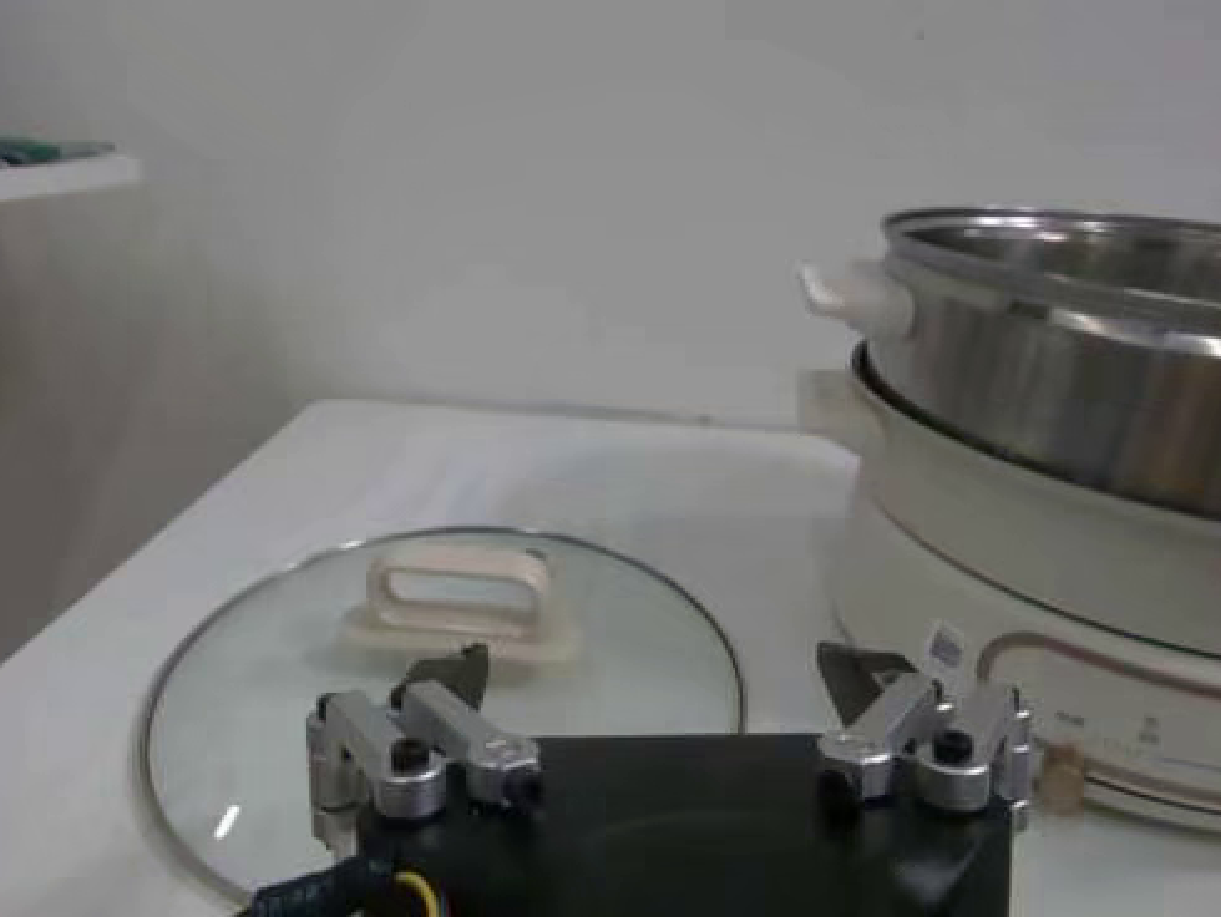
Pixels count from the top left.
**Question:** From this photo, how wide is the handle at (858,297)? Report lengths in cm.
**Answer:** Roughly 4.6 cm.

